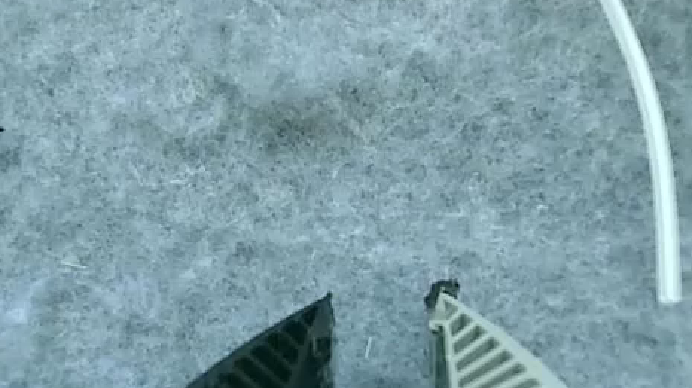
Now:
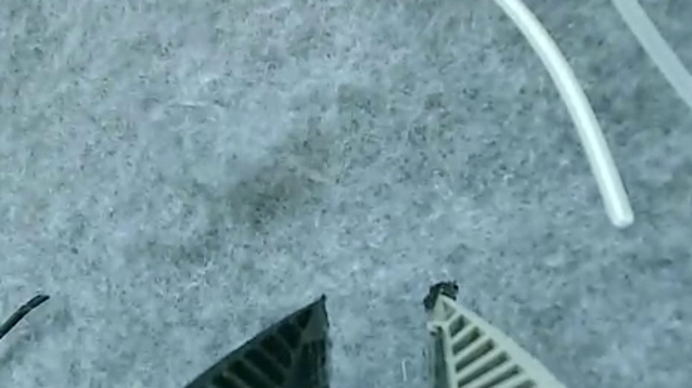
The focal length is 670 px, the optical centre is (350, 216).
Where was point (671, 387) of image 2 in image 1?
out of view
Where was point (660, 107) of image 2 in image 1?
out of view
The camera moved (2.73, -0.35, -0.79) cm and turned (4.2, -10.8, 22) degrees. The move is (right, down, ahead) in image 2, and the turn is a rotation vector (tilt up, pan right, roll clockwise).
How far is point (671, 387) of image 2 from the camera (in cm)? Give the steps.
Same point in image 1: out of view, so can't triangulate
Depth by eye ≈ 11.6 cm
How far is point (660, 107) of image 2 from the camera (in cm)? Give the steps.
Same point in image 1: out of view, so can't triangulate
Depth by eye ≈ 11.5 cm
